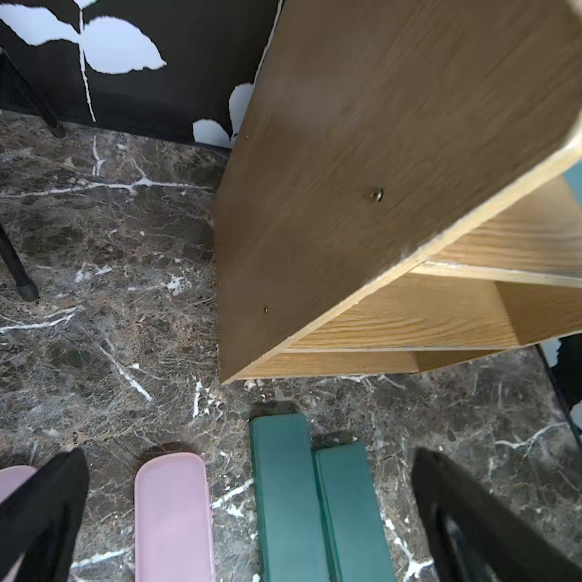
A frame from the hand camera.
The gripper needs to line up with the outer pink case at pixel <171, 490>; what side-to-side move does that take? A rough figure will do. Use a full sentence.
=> Measured sideways from the fingers, the position of the outer pink case at pixel <171, 490> is 9cm left.
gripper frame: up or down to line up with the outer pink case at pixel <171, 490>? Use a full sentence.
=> To aim directly at the outer pink case at pixel <171, 490>, the end effector must shift, in its own frame, down.
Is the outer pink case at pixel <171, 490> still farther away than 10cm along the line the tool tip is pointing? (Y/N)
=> Y
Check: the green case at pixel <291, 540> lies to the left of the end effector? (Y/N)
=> N
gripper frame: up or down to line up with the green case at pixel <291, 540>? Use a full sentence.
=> To aim directly at the green case at pixel <291, 540>, the end effector must shift, in its own frame, down.
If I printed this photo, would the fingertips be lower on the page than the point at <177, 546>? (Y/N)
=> N.
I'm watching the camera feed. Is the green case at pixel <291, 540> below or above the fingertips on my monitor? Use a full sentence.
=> The green case at pixel <291, 540> appears below the fingertips in the shot.
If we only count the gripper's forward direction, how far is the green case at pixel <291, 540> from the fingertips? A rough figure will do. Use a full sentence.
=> In the gripper's forward direction, the gap from the tips to the green case at pixel <291, 540> measures 13cm.
